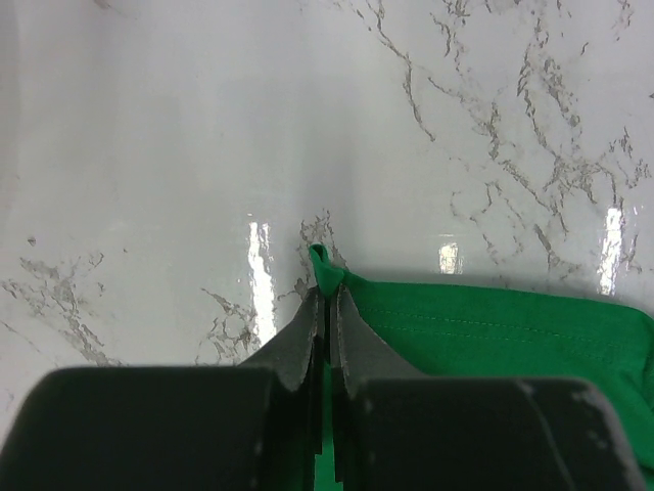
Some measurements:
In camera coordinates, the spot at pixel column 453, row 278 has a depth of 15.1 cm.
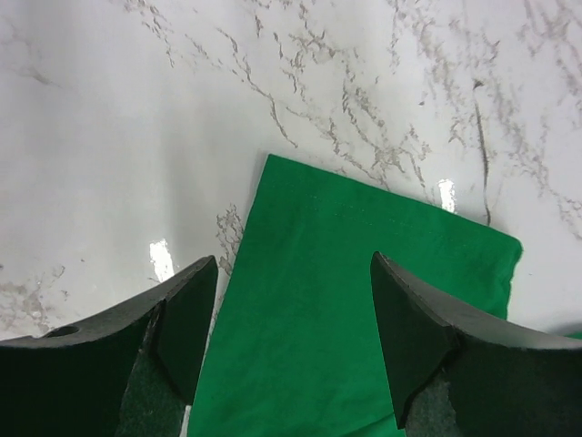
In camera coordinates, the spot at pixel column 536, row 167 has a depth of 21.9 cm.
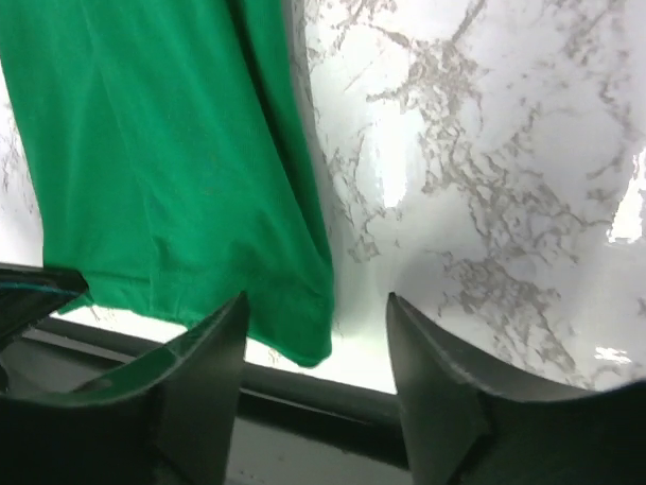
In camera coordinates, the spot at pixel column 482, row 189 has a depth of 12.7 cm.
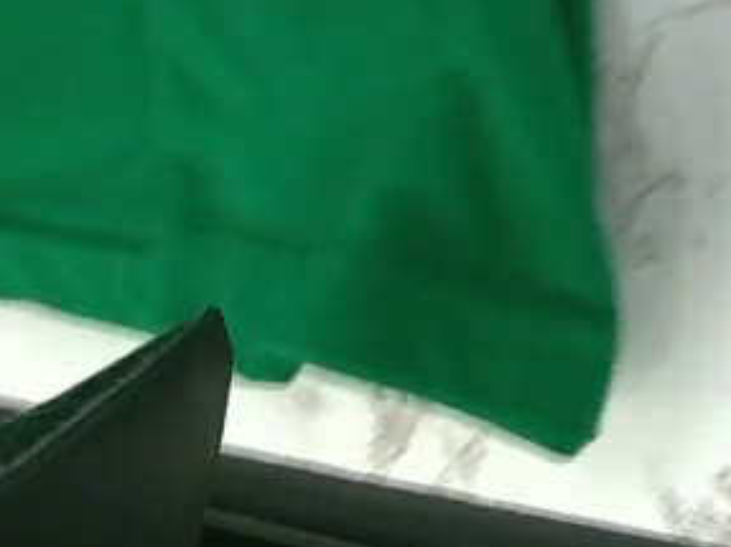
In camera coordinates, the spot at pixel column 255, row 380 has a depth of 22.1 cm.
